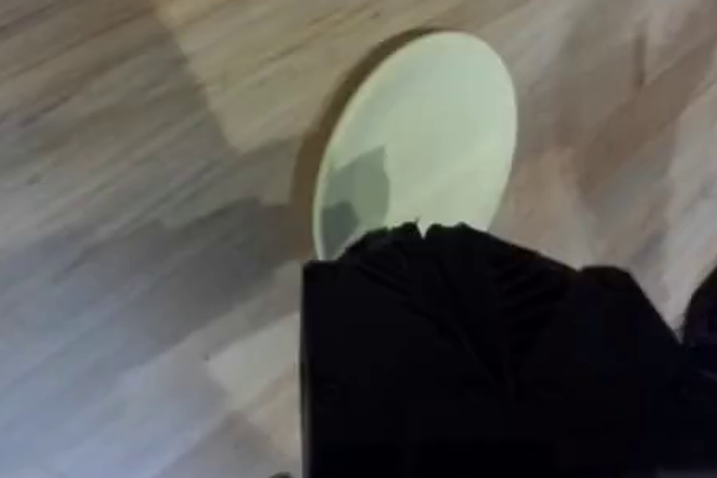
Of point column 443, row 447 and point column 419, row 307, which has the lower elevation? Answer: It's point column 419, row 307.
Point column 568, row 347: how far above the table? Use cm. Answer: Its height is 10.9 cm.
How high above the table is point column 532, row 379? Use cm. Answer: Its height is 11.0 cm.
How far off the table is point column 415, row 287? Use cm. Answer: Its height is 7.8 cm.
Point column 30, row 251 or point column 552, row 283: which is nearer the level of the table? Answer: Point column 30, row 251 is lower.
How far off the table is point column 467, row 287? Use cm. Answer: Its height is 8.4 cm.
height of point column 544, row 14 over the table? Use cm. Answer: It's 0.0 cm up.
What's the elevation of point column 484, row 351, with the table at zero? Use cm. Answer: It's 10.0 cm up.
